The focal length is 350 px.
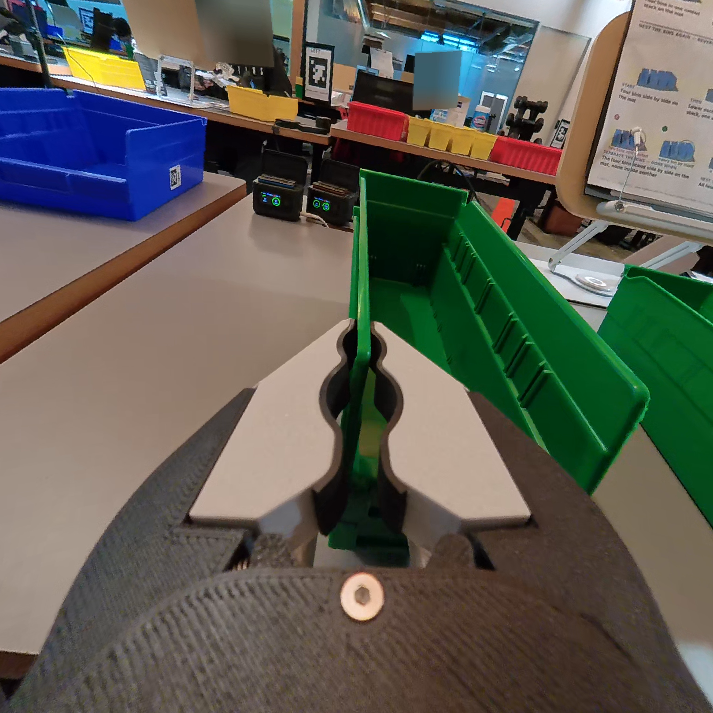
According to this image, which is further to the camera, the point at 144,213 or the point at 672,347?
the point at 144,213

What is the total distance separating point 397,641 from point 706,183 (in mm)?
646

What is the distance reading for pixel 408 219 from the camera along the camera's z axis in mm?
339

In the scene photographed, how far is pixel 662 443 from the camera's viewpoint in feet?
0.946

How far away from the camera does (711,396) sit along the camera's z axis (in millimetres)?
251

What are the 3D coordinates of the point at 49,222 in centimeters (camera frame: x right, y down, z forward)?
(-34.7, -15.4, 41.8)

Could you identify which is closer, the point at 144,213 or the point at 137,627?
the point at 137,627

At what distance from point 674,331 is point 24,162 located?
0.683 m

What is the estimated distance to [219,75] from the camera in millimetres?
1889

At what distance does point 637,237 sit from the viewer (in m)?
4.075

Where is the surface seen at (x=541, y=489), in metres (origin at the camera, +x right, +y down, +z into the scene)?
(0.037, 0.026, 0.069)

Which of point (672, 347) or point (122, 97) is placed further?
point (122, 97)

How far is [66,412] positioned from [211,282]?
200mm

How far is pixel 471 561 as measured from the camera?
2.27 inches

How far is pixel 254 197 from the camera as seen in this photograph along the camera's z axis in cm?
57.9

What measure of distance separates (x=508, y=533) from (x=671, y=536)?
25.9 centimetres

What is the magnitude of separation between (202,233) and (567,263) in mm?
665

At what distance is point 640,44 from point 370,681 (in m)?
0.654

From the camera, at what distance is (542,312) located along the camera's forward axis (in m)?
0.183

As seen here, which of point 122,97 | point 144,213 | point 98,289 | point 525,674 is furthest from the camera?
point 122,97

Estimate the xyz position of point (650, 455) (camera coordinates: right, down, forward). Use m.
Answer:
(0.245, 0.081, 0.285)

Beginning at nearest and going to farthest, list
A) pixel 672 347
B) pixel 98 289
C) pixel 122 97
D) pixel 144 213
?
pixel 672 347, pixel 98 289, pixel 144 213, pixel 122 97

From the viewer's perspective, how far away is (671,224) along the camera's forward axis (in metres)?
0.442
